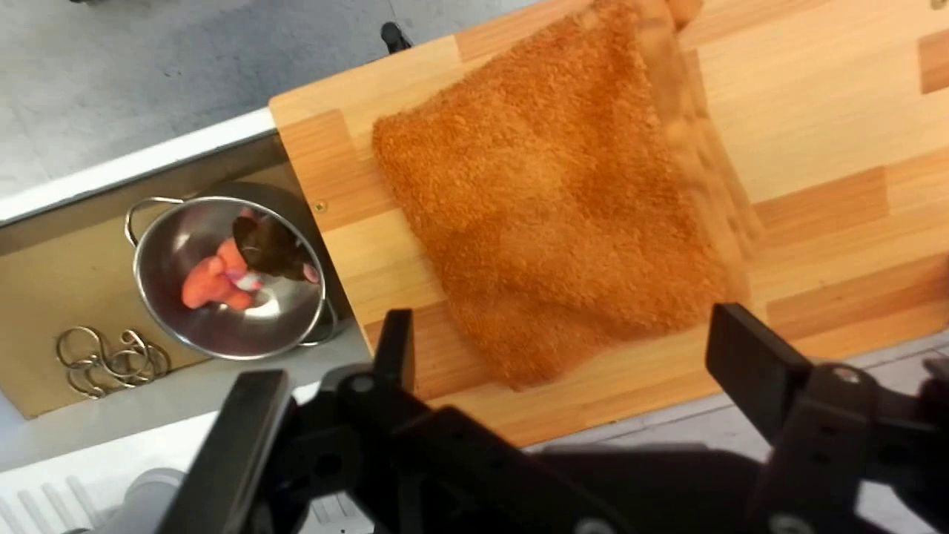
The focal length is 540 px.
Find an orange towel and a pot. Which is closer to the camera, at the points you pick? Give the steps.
Orange towel: pixel (564, 208), depth ≈ 28.4 cm
Pot: pixel (230, 327), depth ≈ 39.0 cm
Depths: 28.4 < 39.0
Closer: orange towel
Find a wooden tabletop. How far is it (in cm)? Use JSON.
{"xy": [823, 133], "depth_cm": 29.0}
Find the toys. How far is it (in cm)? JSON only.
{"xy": [215, 281], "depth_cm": 38.0}
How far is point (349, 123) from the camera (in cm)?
29.4
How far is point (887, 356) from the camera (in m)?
0.314
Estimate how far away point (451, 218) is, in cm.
28.1
